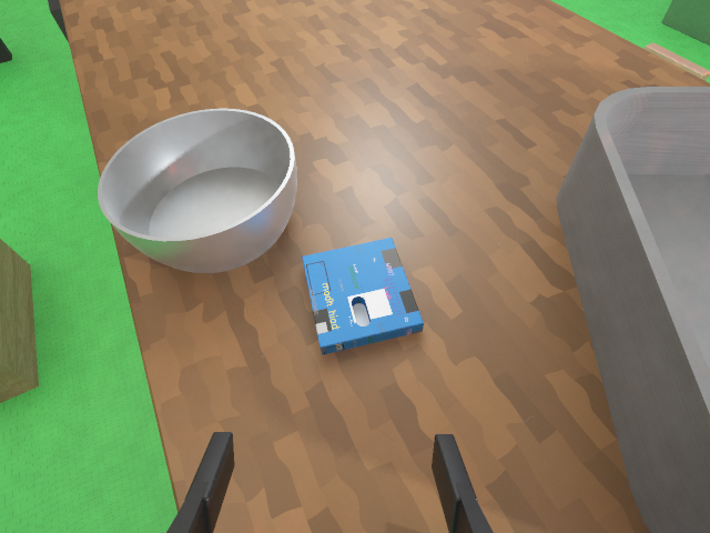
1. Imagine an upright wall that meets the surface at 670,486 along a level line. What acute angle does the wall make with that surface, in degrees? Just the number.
0
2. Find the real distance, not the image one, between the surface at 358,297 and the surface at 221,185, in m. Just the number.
0.165
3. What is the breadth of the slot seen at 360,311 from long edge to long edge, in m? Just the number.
0.009
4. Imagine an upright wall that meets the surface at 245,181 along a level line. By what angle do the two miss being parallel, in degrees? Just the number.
90
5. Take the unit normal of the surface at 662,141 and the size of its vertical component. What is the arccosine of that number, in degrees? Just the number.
90
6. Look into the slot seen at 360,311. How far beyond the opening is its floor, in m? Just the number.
0.009
